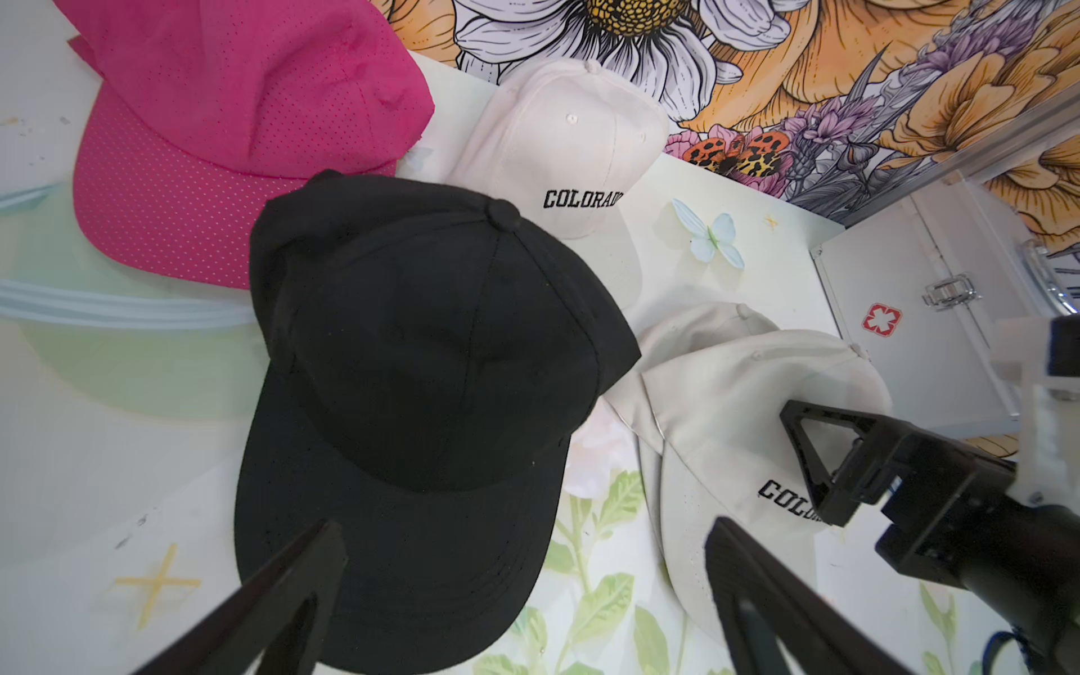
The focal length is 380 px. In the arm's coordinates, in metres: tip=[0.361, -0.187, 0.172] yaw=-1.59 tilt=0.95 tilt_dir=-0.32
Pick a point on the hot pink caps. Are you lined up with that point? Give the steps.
Hot pink caps: pixel (233, 117)
Spot straight below the gripper: (439, 523)
Gap right in the picture ≈ -0.139 m
Gap up in the picture ≈ 0.200 m
Picture right, in the arm's axes = (cos(yaw), sin(yaw)) = (cos(-1.59), sin(-1.59)) = (-0.019, -1.000)
Picture up, in the arm's axes = (-sin(yaw), cos(yaw)) = (1.000, -0.019)
Move = gap right · picture right + gap up · picture up = -0.139 · (-0.019, -1.000) + 0.200 · (1.000, -0.019) = (0.203, 0.135) m
New position = tip + move = (0.361, -0.187) + (0.203, 0.135) = (0.564, -0.052) m
Distance to move = √(0.203² + 0.135²) = 0.244 m
Lined up (within 0.02 m)? 0.244 ≥ 0.02, so no
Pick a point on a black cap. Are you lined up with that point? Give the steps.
Black cap: pixel (420, 361)
Spot straight below the gripper: (439, 523)
Gap right in the picture ≈ -0.026 m
Gap up in the picture ≈ 0.058 m
Picture right, in the arm's axes = (cos(yaw), sin(yaw)) = (cos(-1.59), sin(-1.59)) = (-0.019, -1.000)
Picture up, in the arm's axes = (-sin(yaw), cos(yaw)) = (1.000, -0.019)
Move = gap right · picture right + gap up · picture up = -0.026 · (-0.019, -1.000) + 0.058 · (1.000, -0.019) = (0.058, 0.025) m
New position = tip + move = (0.361, -0.187) + (0.058, 0.025) = (0.419, -0.162) m
Distance to move = √(0.058² + 0.025²) = 0.063 m
Lined up (within 0.02 m)? 0.063 ≥ 0.02, so no
